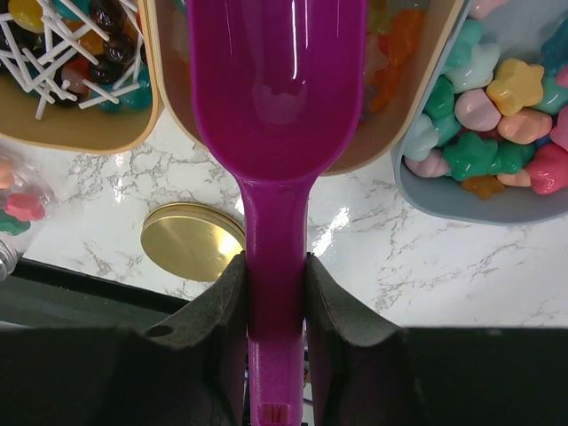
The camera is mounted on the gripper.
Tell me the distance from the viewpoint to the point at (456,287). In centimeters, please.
29.6 centimeters.
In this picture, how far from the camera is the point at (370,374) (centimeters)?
4.8 centimeters.
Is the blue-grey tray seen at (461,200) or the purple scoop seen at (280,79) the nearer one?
The purple scoop.
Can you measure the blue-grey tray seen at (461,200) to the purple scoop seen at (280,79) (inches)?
5.0 inches.
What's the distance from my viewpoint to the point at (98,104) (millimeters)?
172 millimeters.
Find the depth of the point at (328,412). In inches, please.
2.9 inches.
